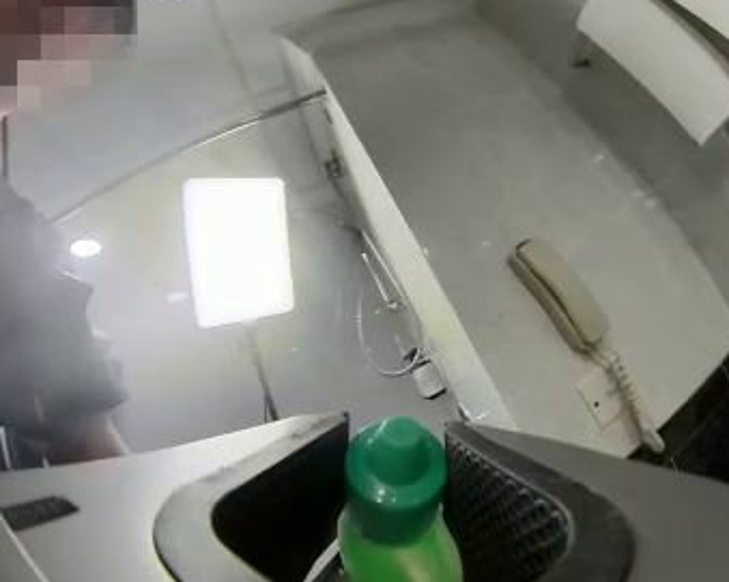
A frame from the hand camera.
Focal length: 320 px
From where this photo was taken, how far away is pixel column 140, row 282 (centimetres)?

142.4 centimetres

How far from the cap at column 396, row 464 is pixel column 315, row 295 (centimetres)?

108.6 centimetres

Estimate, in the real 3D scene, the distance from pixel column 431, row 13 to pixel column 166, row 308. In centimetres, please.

155.3 centimetres

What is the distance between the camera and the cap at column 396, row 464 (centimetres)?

8.1 centimetres

